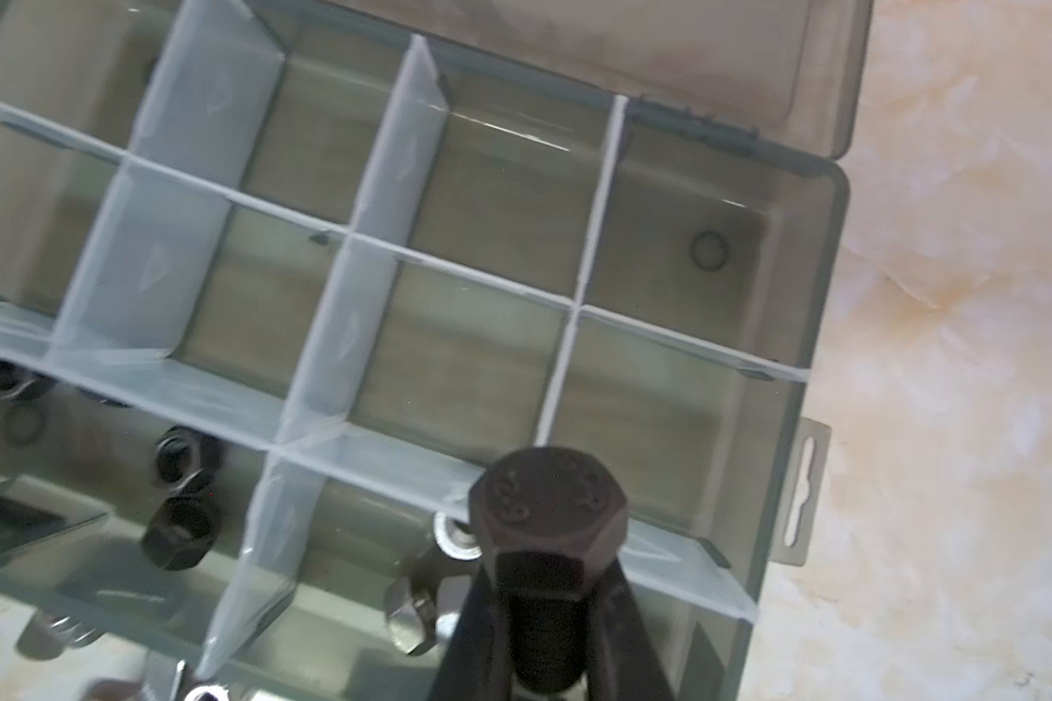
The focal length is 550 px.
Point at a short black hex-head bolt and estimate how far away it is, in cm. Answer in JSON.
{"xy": [546, 500], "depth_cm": 8.0}
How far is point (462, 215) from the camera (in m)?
0.225
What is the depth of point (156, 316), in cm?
20.0
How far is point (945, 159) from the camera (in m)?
0.233
